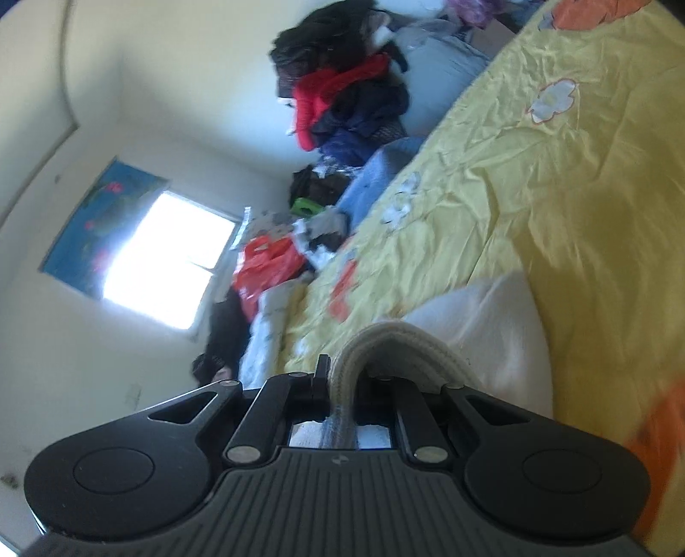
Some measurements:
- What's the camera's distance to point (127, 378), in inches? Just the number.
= 72.0
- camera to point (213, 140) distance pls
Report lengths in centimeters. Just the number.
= 257.1
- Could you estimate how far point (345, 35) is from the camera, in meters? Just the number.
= 1.293
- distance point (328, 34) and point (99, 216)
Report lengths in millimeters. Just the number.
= 2235
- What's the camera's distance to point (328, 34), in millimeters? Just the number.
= 1293
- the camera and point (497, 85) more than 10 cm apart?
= Yes.
